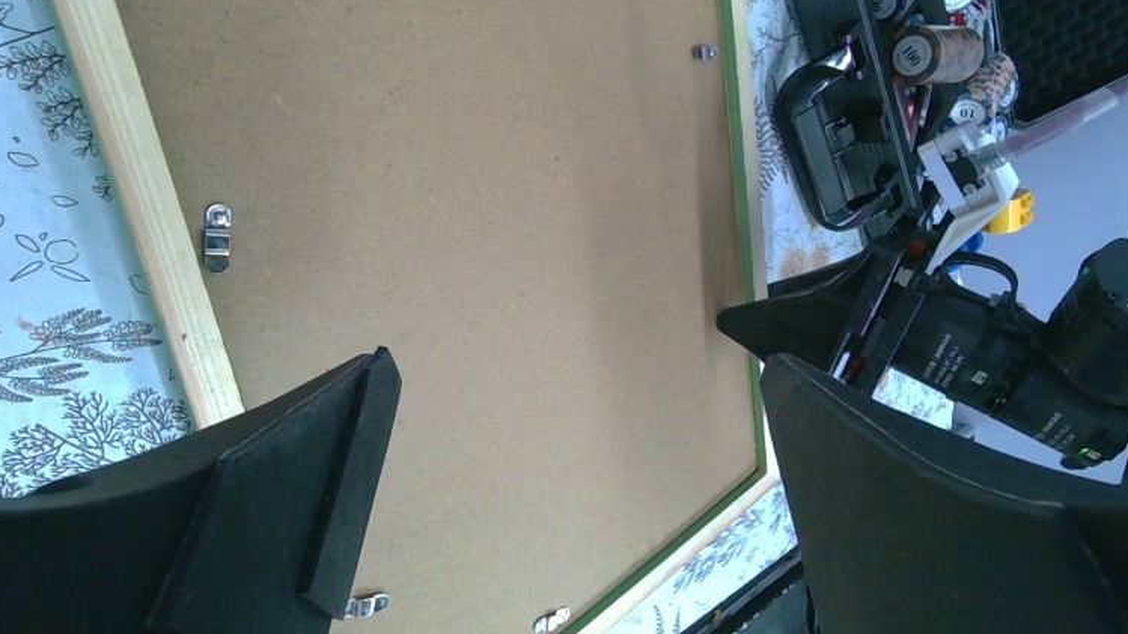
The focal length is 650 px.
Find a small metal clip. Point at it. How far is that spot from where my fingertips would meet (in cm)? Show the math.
Where the fingertips would meet: at (578, 361), depth ≈ 14.9 cm
Small metal clip: at (219, 216), depth ≈ 22.1 cm
Ahead = object depth - fingertip depth = 22.1 - 14.9 = 7.2 cm
Right of the fingertips ≈ -12.5 cm
Down from the fingertips ≈ -4.1 cm
Distance = √(ahead² + right² + down²) = √(7.2² + (-12.5)² + (-4.1)²) = 15.0 cm
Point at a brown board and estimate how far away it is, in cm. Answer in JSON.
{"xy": [435, 98], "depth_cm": 27.0}
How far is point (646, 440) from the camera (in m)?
0.384
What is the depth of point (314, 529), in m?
0.104
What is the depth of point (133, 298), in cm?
21.6
